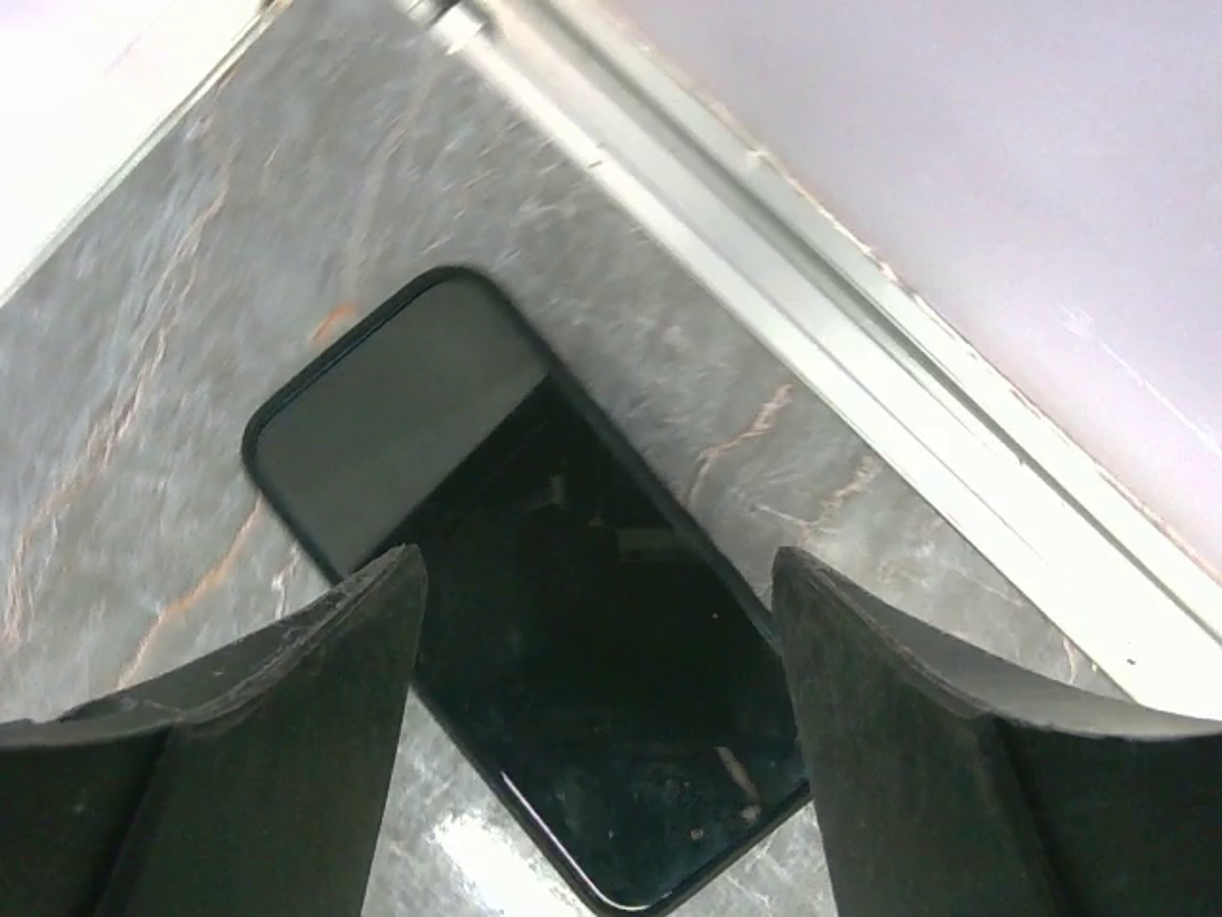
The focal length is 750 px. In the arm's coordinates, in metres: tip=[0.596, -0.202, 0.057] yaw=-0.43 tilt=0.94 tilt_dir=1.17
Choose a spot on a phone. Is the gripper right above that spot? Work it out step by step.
Phone: pixel (554, 631)
Spot straight below the gripper: (603, 558)
Offset right in the picture ≈ -0.011 m
Offset up in the picture ≈ -0.017 m
Picture right, in the arm's axes = (cos(yaw), sin(yaw)) = (cos(-0.43), sin(-0.43)) = (0.909, -0.417)
Picture up, in the arm's axes = (-sin(yaw), cos(yaw)) = (0.417, 0.909)
Move = offset right × picture right + offset up × picture up = -0.011 × (0.909, -0.417) + (-0.017) × (0.417, 0.909) = (-0.017, -0.011) m
Goal = tip + move = (0.596, -0.202) + (-0.017, -0.011) = (0.579, -0.213) m
Distance to move = √((-0.017)² + (-0.011)²) = 0.02025 m
Lined up (within 0.02 m)? 0.02025 ≥ 0.02, so no
